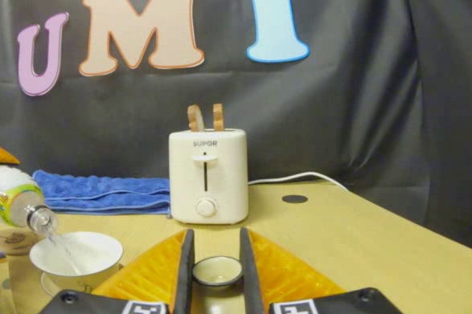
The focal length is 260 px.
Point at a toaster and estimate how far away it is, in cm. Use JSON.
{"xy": [208, 176], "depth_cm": 41.9}
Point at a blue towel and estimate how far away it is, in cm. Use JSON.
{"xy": [102, 192], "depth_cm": 51.6}
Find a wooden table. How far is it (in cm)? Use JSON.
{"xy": [387, 258], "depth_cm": 24.6}
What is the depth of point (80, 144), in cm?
76.9
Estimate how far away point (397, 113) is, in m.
0.684
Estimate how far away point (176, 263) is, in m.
0.104
